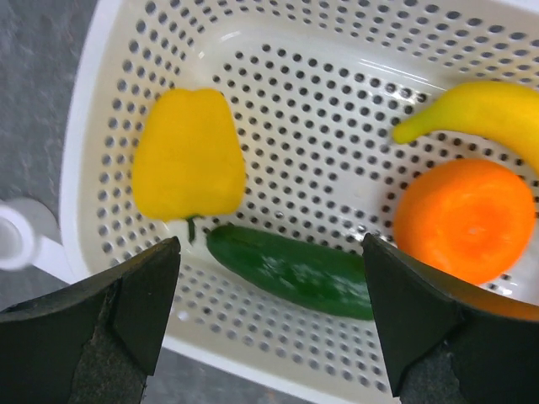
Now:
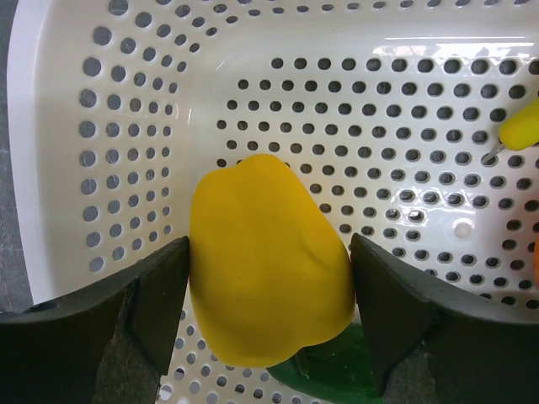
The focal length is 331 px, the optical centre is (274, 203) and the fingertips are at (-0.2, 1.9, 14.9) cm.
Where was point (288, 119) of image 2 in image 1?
[264, 88]
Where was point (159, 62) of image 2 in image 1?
[187, 19]
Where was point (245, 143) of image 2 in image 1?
[230, 97]
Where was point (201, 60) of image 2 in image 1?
[215, 29]
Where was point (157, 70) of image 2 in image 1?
[183, 24]
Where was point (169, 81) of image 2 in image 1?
[189, 36]
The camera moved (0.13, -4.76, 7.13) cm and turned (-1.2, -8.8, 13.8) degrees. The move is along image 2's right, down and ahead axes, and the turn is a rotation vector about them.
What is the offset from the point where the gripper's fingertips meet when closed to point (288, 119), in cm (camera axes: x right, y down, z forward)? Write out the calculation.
Match in image 1: (264, 88)
Lens distortion: small
Corrected for the turn = (264, 88) rotated by (1.2, 8.8, -13.8) degrees = (286, 80)
Disparity in y = 80 − 119 = -39 px
Pixels from centre = 80 − 203 = -123 px
Depth = (focal length × move down − pixels from centre × move ahead) ÷ disparity = (331 × (-4.76) − (-123) × 7.13) ÷ (-39) = (-1575.56 − (-876.99)) ÷ (-39) = -698.57 ÷ (-39) = 17.9 cm
Right of the camera = (x − centre x) × depth ÷ focal length = (288 − 274) × 17.9 ÷ 331 = 0.8 cm
Down from the camera = (y − centre y) × depth ÷ focal length = (119 − 203) × 17.9 ÷ 331 = -4.5 cm
From the fingertips = (right, down, depth) − fingertips = (0.8, -4.5, 17.9) − (-0.2, 1.9, 14.9) = (1.0, -6.4, 3.0) cm
If I closed now, would that point be between the fingertips? no
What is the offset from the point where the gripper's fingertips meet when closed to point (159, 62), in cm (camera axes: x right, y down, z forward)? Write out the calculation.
Match in image 1: (187, 19)
Lens distortion: small
Corrected for the turn = (187, 19) rotated by (1.2, 8.8, -13.8) degrees = (198, 36)
Disparity in x = 198 − 159 = 39 px
Pixels from centre = 198 − 274 = -76 px
Depth = (focal length × move right − pixels from centre × move ahead) ÷ disparity = (331 × 0.13 − (-76) × 7.13) ÷ 39 = (43.03 − (-541.88)) ÷ 39 = 584.91 ÷ 39 = 15.0 cm
Right of the camera = (x − centre x) × depth ÷ focal length = (159 − 274) × 15.0 ÷ 331 = -5.2 cm
Down from the camera = (y − centre y) × depth ÷ focal length = (62 − 203) × 15.0 ÷ 331 = -6.4 cm
From the fingertips = (right, down, depth) − fingertips = (-5.2, -6.4, 15.0) − (-0.2, 1.9, 14.9) = (-5.0, -8.3, 0.1) cm
If I closed now, would that point be between the fingertips? no
